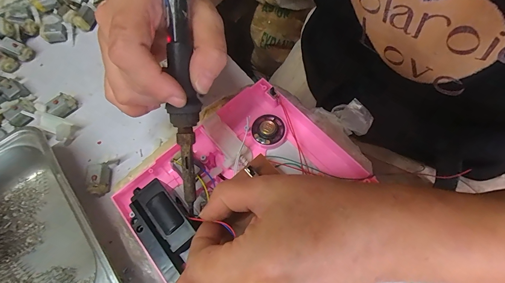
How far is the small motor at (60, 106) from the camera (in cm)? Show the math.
Opposite edges: (49, 113), (72, 96)
True span: about 3.1 cm
Span in the image = sqrt((72 - 49)^2 + (113 - 96)^2) = 29 px
Focal length: about 280 px
Depth = focal length * true span / span in the image = 280 * 3.1 / 29 = 29.9 cm
